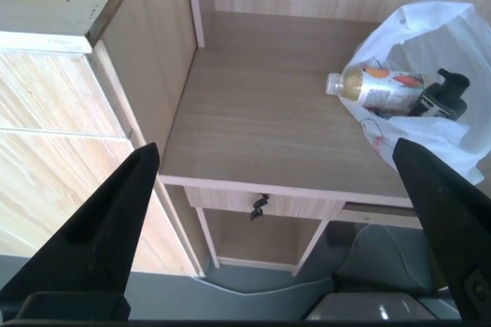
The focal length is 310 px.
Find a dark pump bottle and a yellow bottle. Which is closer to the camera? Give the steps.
Dark pump bottle: pixel (440, 103), depth ≈ 47.1 cm
Yellow bottle: pixel (382, 89), depth ≈ 54.5 cm
Depths: 47.1 < 54.5
Closer to the camera: dark pump bottle
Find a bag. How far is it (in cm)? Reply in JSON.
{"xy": [434, 36], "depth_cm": 59.4}
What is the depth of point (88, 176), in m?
0.51
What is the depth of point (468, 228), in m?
0.09
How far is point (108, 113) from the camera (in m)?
0.37
